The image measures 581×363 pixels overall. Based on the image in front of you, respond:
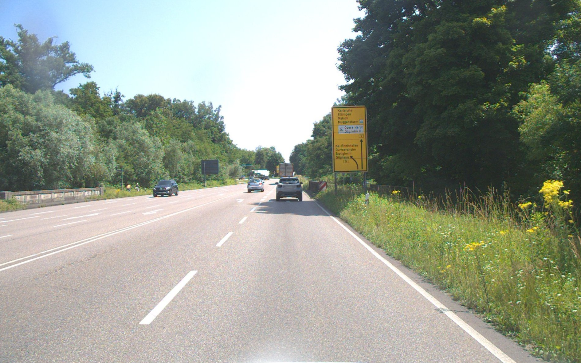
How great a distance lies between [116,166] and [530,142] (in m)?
62.0

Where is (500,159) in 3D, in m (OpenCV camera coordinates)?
(11.19, -1.12, 26.30)

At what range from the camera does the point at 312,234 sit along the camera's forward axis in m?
14.1

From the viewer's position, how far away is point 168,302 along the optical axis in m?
6.31

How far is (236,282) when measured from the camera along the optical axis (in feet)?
24.6

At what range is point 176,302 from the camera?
621 cm

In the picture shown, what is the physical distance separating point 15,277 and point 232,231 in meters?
7.18

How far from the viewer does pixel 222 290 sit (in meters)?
6.90

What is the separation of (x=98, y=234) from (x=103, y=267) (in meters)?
6.49

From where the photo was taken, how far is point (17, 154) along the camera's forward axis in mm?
54507

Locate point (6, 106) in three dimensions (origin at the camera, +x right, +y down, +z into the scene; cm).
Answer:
(-3133, -786, 5486)

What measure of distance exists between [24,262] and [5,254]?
6.03 ft

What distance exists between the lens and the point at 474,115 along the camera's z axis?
68.9 feet

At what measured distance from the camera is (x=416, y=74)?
75.5ft

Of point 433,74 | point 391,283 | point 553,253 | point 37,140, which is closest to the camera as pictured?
point 553,253

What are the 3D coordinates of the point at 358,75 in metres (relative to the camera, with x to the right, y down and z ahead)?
(3.94, -5.83, 28.56)

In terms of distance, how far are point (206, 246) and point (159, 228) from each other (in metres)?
4.56

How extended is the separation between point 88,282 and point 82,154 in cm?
5891

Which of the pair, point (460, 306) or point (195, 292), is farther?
point (195, 292)

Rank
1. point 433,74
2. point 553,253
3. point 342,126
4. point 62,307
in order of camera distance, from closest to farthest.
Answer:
point 62,307, point 553,253, point 433,74, point 342,126

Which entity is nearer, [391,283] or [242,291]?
[242,291]

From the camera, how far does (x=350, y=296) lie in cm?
659

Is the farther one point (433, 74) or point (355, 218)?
point (433, 74)
